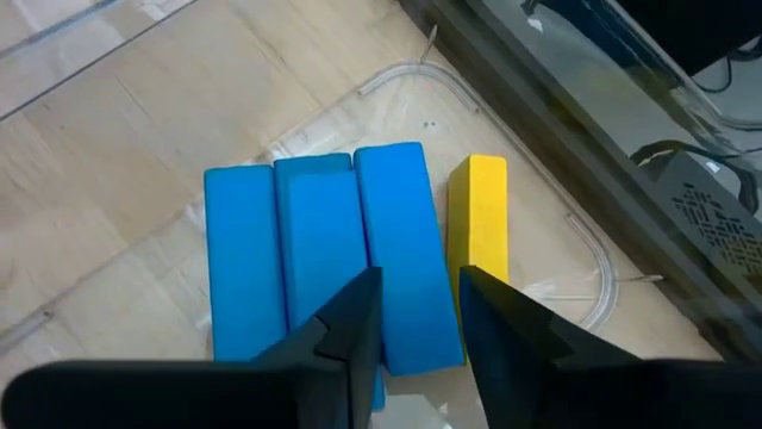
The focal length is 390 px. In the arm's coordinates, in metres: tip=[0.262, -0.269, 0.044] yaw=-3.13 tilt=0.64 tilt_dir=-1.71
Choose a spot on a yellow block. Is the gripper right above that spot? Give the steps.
Yellow block: pixel (476, 227)
Where the gripper would land: (411, 287)
Error right in the image ≈ 0.026 m
Error up in the image ≈ 0.024 m
Image right, in the arm's axes = (cos(yaw), sin(yaw)) = (cos(-3.13), sin(-3.13)) = (-1.000, -0.012)
Image up, in the arm's axes = (-sin(yaw), cos(yaw)) = (0.012, -1.000)
Move = error right · image right + error up · image up = 0.026 · (-1.000, -0.012) + 0.024 · (0.012, -1.000) = (-0.026, -0.024) m
New position = tip + move = (0.262, -0.269) + (-0.026, -0.024) = (0.236, -0.293) m
Distance to move = √((-0.026)² + (-0.024)²) = 0.035 m
Lined up (within 0.02 m)? 0.035 ≥ 0.02, so no
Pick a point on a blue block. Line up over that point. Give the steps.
Blue block: pixel (405, 240)
Where the gripper would land: (411, 287)
Error right in the image ≈ -0.002 m
Error up in the image ≈ 0.016 m
Image right, in the arm's axes = (cos(yaw), sin(yaw)) = (cos(-3.13), sin(-3.13)) = (-1.000, -0.012)
Image up, in the arm's axes = (-sin(yaw), cos(yaw)) = (0.012, -1.000)
Move = error right · image right + error up · image up = -0.002 · (-1.000, -0.012) + 0.016 · (0.012, -1.000) = (0.002, -0.016) m
New position = tip + move = (0.262, -0.269) + (0.002, -0.016) = (0.264, -0.285) m
Distance to move = √(0.002² + (-0.016)²) = 0.016 m
Lined up before the move (within 0.02 m)? 0.016 < 0.02, so yes
